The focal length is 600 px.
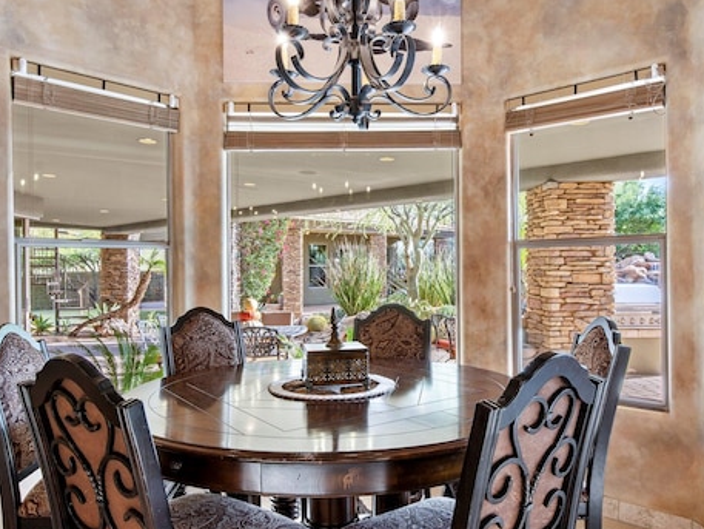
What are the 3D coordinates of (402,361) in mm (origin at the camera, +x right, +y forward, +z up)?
(251, 3002, -480)

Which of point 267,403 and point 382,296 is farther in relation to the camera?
point 382,296

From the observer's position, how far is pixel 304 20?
3.73 metres

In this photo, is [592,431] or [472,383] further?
[472,383]

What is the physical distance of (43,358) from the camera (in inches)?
93.0

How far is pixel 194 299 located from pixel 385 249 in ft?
4.26

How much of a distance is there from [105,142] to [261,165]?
0.95 meters

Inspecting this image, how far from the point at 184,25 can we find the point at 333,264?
5.73ft

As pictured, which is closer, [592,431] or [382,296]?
[592,431]

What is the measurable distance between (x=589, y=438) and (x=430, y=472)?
1.48 feet

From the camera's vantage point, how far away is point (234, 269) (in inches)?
152

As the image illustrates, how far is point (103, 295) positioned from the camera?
135 inches

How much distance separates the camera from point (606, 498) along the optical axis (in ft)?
10.9

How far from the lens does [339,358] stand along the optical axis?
2.32 meters

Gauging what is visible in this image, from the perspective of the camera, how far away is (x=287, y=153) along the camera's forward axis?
385 cm

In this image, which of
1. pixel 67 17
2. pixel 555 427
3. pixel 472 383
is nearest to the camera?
pixel 555 427

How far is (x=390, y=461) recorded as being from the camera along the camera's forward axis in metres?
1.64

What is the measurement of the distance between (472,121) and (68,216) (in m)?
2.43

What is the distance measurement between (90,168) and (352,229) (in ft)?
5.45

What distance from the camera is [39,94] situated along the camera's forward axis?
2932 mm

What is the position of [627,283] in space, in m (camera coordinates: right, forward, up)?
(1.53, 3.38, -0.10)

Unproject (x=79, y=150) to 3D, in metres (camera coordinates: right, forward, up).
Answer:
(-1.53, 3.29, 0.64)

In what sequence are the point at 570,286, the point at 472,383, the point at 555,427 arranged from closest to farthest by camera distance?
1. the point at 555,427
2. the point at 472,383
3. the point at 570,286
